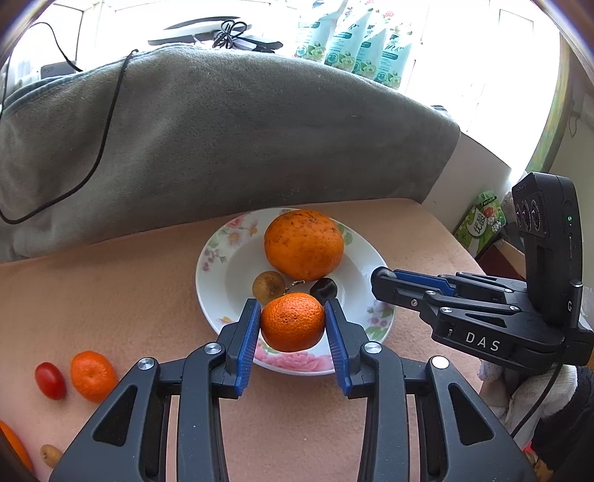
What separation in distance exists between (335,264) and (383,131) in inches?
7.34

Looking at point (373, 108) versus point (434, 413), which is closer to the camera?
point (434, 413)

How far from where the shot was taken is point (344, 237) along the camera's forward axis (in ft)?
0.816

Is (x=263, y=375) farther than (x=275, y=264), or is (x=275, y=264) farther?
(x=275, y=264)

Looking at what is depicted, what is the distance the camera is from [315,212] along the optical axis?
21.1 cm

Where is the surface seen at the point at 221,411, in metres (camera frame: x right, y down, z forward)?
(-0.051, 0.119, 0.126)

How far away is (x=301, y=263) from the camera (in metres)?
0.183

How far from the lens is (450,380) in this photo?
0.053 metres

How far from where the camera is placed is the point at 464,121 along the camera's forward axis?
4.092 feet

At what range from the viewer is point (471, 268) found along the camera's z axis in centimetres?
29.2

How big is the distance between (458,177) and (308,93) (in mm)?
457

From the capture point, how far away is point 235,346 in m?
0.080

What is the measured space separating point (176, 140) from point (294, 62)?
12.8cm

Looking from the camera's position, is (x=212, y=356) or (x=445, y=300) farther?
(x=445, y=300)

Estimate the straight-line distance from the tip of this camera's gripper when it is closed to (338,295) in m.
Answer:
0.094

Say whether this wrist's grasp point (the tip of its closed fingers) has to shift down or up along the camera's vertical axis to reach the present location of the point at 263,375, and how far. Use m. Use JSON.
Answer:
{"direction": "down", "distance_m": 0.064}

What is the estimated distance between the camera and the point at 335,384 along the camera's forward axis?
0.156 m

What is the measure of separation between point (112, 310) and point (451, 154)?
543 millimetres

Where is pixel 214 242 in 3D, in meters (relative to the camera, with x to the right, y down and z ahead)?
(-0.072, -0.004, 0.201)

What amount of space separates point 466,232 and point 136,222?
2.753 feet

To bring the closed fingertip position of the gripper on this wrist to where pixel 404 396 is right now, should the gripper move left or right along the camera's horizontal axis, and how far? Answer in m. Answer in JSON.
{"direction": "right", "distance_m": 0.034}

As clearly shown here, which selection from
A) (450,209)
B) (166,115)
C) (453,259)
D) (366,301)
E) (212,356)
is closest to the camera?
(212,356)

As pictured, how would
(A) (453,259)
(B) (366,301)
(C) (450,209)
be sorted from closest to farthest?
1. (B) (366,301)
2. (A) (453,259)
3. (C) (450,209)

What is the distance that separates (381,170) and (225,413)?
0.339m

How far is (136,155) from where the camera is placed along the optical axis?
0.145m

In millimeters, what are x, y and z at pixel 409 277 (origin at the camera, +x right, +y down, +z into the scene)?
(96, 26, 170)

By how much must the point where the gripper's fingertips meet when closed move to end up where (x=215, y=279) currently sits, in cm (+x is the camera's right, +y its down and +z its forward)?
(-6.4, -0.7, 5.1)
